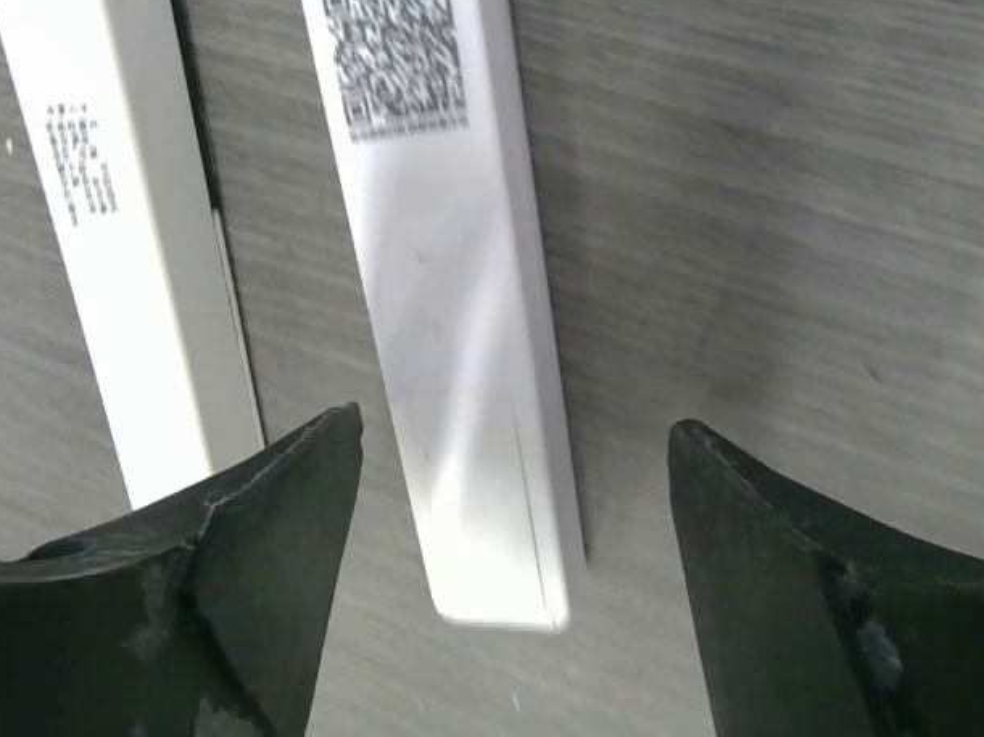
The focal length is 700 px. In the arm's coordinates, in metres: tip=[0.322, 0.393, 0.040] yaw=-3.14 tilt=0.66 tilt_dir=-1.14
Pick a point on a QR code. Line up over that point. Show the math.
QR code: pixel (392, 21)
Spot straight below the gripper: (514, 428)
Error right in the picture ≈ -0.023 m
Error up in the picture ≈ 0.081 m
Picture right, in the arm's axes = (cos(yaw), sin(yaw)) = (cos(-3.14), sin(-3.14)) = (-1.000, -0.002)
Picture up, in the arm's axes = (-sin(yaw), cos(yaw)) = (0.002, -1.000)
Move = error right · picture right + error up · picture up = -0.023 · (-1.000, -0.002) + 0.081 · (0.002, -1.000) = (0.023, -0.081) m
Target = tip + move = (0.322, 0.393) + (0.023, -0.081) = (0.345, 0.312) m
Length of the move = √(0.023² + (-0.081)²) = 0.084 m
Lined up to begin with (within 0.02 m)? 0.084 ≥ 0.02, so no
